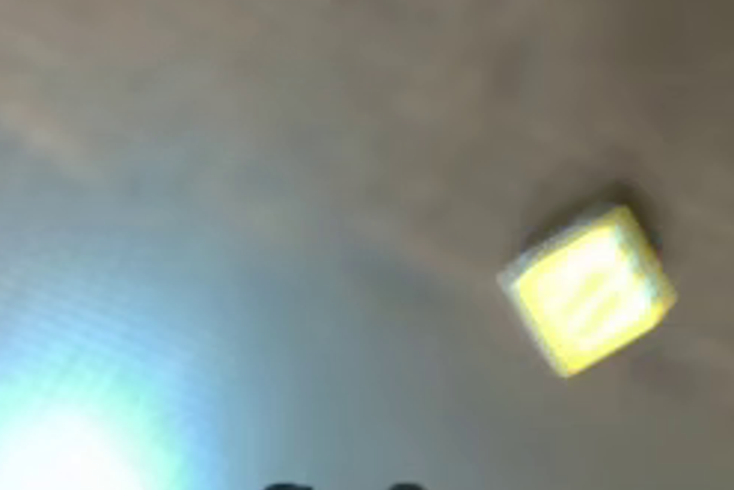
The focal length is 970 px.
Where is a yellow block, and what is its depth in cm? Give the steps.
Location: (589, 289)
Edge pixels: (559, 234), (623, 345)
Size in the image = √((623 − 559)² + (345 − 234)²) = 128 px
True size ≈ 3.4 cm
Distance = focal length × true size / size in the image = 970 × 3.4 / 128 = 25.8 cm
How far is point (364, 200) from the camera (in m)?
0.29
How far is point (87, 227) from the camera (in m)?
0.29
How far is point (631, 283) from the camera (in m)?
0.25
